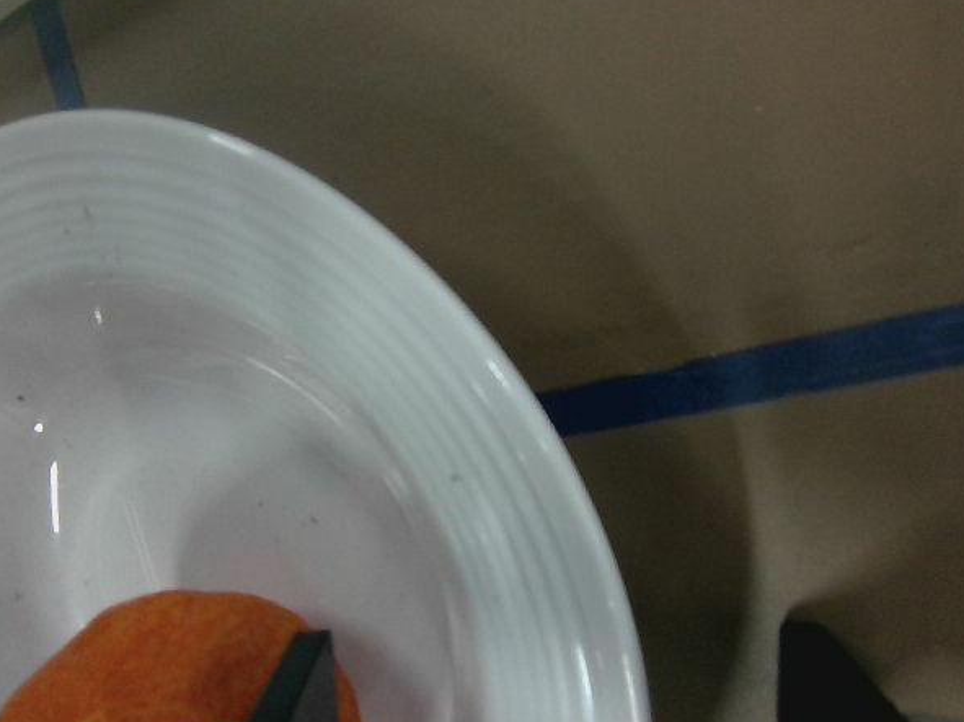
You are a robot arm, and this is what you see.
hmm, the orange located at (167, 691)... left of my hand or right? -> left
